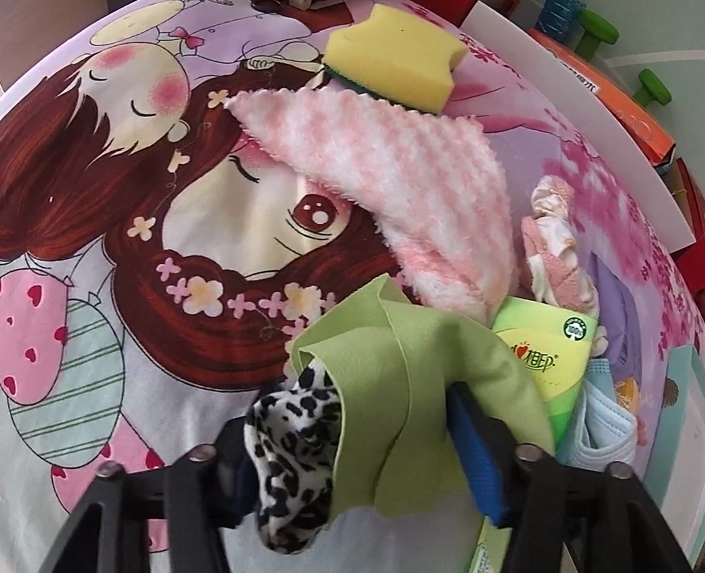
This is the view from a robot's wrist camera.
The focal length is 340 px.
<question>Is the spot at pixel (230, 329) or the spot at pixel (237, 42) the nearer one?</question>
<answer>spot at pixel (230, 329)</answer>
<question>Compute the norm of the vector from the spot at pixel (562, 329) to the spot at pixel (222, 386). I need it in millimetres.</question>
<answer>139</answer>
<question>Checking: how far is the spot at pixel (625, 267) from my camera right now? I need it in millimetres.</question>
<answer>222</answer>
